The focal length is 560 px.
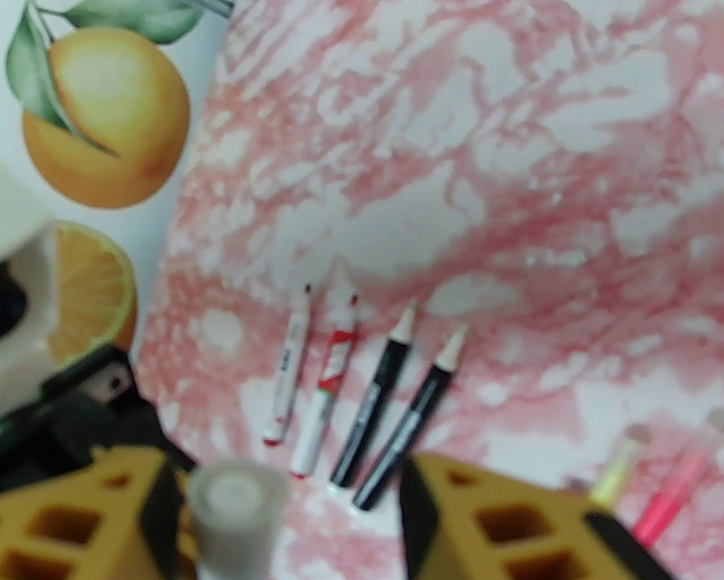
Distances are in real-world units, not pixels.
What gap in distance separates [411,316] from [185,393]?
1.021ft

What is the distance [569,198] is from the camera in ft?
0.932

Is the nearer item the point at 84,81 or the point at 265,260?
the point at 265,260

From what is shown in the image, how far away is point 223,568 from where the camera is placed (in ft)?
0.293

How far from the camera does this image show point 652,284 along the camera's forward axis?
9.37 inches

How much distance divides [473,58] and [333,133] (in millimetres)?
152

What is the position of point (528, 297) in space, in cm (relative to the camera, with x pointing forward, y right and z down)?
(29.2, 9.2, 0.6)

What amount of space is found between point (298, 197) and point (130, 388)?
0.318 m

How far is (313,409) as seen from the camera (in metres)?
0.386

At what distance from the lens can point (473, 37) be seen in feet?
1.184

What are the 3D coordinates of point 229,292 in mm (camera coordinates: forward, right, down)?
(531, -129, 4)

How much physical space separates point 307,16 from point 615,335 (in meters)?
0.485

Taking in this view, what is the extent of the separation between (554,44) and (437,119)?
4.06 inches

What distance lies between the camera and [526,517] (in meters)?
0.076

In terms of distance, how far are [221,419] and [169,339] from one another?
16.9cm

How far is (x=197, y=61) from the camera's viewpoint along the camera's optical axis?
0.791m

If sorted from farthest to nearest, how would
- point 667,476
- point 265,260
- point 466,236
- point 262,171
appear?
point 262,171
point 265,260
point 466,236
point 667,476

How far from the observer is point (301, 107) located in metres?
0.516

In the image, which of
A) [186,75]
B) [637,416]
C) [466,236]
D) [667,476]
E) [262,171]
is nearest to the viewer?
[667,476]

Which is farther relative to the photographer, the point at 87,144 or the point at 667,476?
the point at 87,144

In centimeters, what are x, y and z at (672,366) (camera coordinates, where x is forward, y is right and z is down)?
(22.2, 14.6, 4.0)

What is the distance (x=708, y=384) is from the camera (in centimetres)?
20.5

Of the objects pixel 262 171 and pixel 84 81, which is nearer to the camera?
pixel 262 171
